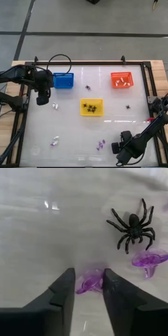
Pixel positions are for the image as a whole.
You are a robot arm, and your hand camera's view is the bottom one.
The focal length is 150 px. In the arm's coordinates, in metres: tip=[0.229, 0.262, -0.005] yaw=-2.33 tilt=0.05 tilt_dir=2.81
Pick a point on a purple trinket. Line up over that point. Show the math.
Purple trinket: at (91, 281)
Spot straight below the gripper: (91, 276)
Offset right in the image ≈ -0.001 m
Offset up in the image ≈ -0.002 m
Image right, in the arm's axes = (cos(yaw), sin(yaw)) = (cos(-2.33), sin(-2.33)) = (-0.688, -0.725)
Image up, in the arm's axes = (-sin(yaw), cos(yaw)) = (0.725, -0.688)
Move = offset right · image right + offset up · image up = -0.001 · (-0.688, -0.725) + (-0.002) · (0.725, -0.688) = (-0.001, 0.002) m
New position = tip + move = (0.229, 0.262) + (-0.001, 0.002) = (0.228, 0.264) m
Length of the move = √((-0.001)² + 0.002²) = 0.002 m
Already lined up (within 0.02 m)? 0.002 < 0.02, so yes
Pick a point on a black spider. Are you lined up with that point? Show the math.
Black spider: at (133, 226)
Spot straight below the gripper: (91, 276)
Offset right in the image ≈ 0.024 m
Offset up in the image ≈ 0.036 m
Image right, in the arm's axes = (cos(yaw), sin(yaw)) = (cos(-2.33), sin(-2.33)) = (-0.688, -0.725)
Image up, in the arm's axes = (-sin(yaw), cos(yaw)) = (0.725, -0.688)
Move = offset right · image right + offset up · image up = 0.024 · (-0.688, -0.725) + 0.036 · (0.725, -0.688) = (0.010, -0.042) m
New position = tip + move = (0.229, 0.262) + (0.010, -0.042) = (0.239, 0.220) m
Length of the move = √(0.010² + (-0.042)²) = 0.043 m
Lined up (within 0.02 m)? 0.043 ≥ 0.02, so no
